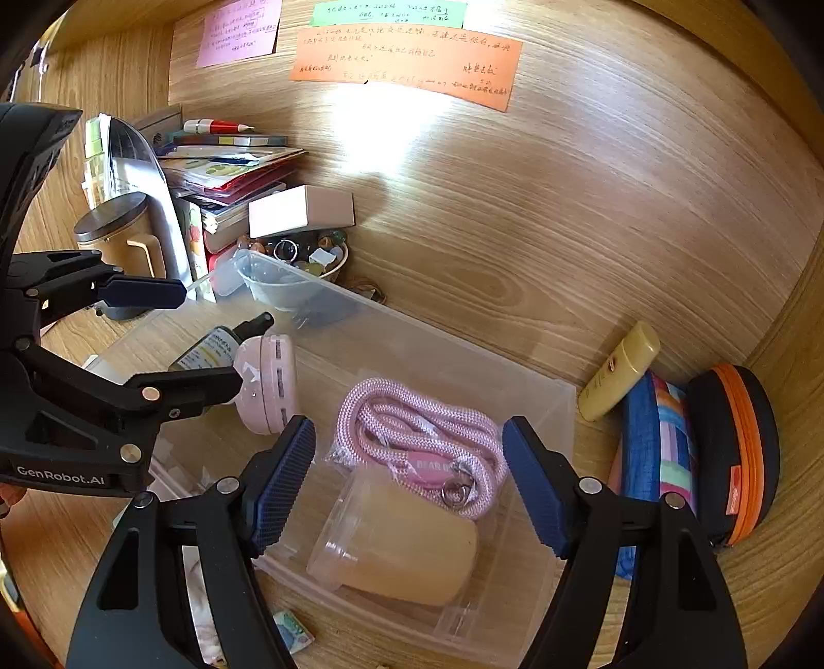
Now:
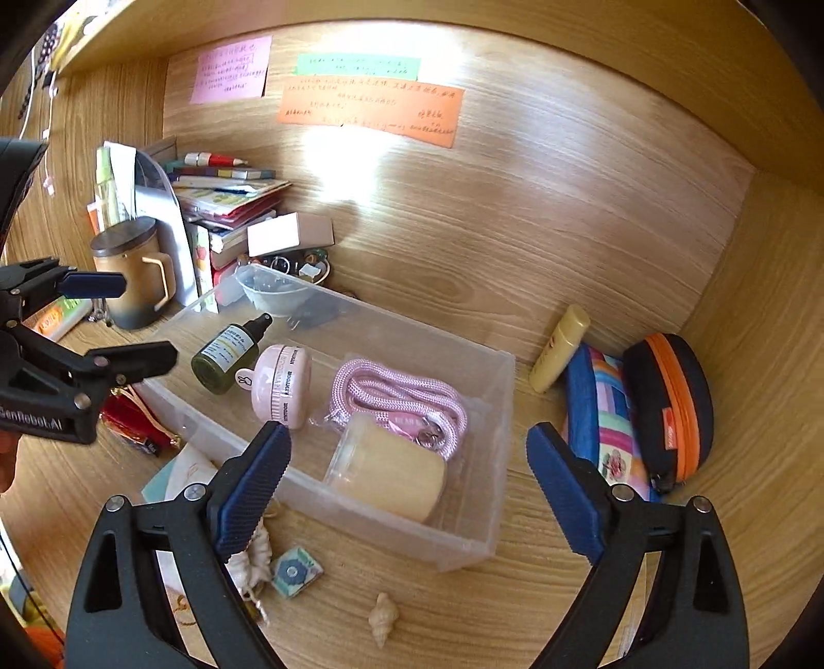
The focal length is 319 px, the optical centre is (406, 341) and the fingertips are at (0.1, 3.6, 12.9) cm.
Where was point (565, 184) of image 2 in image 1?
[644, 171]
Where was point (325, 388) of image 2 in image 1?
[332, 412]
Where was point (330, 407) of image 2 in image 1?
[334, 444]
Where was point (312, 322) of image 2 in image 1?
[325, 320]
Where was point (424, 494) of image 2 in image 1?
[446, 573]
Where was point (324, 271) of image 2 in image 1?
[341, 258]
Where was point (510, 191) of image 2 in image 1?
[577, 172]
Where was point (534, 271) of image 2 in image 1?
[597, 275]
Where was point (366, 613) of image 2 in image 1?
out of view
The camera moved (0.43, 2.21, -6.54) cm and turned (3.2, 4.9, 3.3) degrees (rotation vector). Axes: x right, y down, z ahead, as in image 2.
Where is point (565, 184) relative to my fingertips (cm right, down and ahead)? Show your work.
Same point in image 1: (644, 171)
Lens distortion: too large to triangulate
Depth ≈ 24.8 cm
Right of the camera ≈ 15.1 cm
Down from the camera ≈ -14.9 cm
Offset = (right, down, depth) - fingertips = (15.1, -14.9, 24.8) - (0.1, 3.6, 12.9) = (15.0, -18.5, 11.9) cm
Between the fingers? no
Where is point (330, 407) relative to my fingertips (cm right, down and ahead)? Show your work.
Same point in image 1: (334, 444)
Lens distortion: small
Corrected for the turn = (334, 444) rotated by (-3.2, -4.9, -3.3) degrees = (310, 472)
Shift in y = 472 - 407 = 65 px
Pixels from centre = 472 - 341 = 131 px
Depth = (focal length · move down - pixels from centre · move ahead) / shift = (319 · 2.21 - 131 · (-6.54)) / 65 = (704.99 - (-856.74)) / 65 = 1561.73 / 65 = 24.0 cm
Right of the camera ≈ -5.9 cm
Down from the camera ≈ 5.2 cm
Offset = (right, down, depth) - fingertips = (-5.9, 5.2, 24.0) - (0.1, 3.6, 12.9) = (-6.0, 1.6, 11.1) cm
Between the fingers? no
